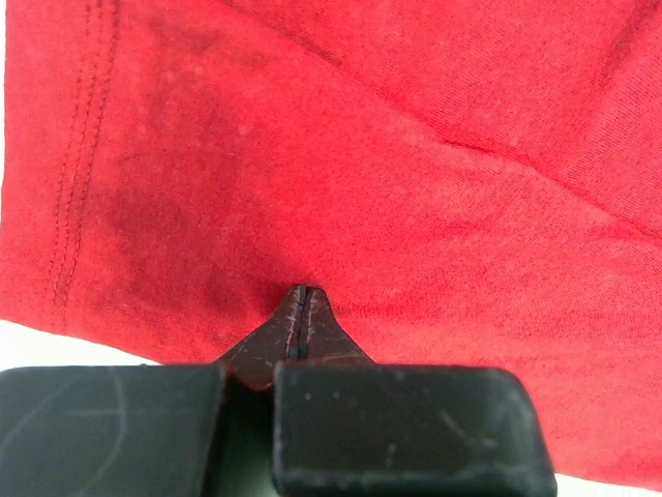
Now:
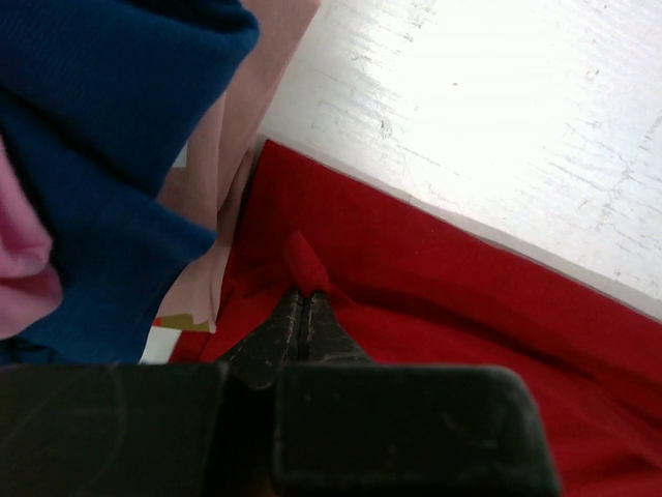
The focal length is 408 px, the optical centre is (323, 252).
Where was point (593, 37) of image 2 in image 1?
out of view
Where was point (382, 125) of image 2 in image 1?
out of view
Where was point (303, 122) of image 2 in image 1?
out of view
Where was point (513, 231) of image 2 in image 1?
out of view
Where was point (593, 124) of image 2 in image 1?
out of view
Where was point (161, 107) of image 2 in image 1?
moved
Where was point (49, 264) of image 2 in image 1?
moved
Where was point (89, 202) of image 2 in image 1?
moved
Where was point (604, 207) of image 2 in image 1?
out of view
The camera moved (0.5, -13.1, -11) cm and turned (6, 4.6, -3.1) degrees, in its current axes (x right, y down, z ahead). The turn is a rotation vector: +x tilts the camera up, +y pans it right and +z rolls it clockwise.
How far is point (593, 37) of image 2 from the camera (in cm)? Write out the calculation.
Same point in image 1: out of view, so can't triangulate
Estimated depth ≈ 14.9 cm
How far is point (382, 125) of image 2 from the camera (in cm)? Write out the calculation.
Same point in image 1: out of view, so can't triangulate
Estimated depth ≈ 16.2 cm
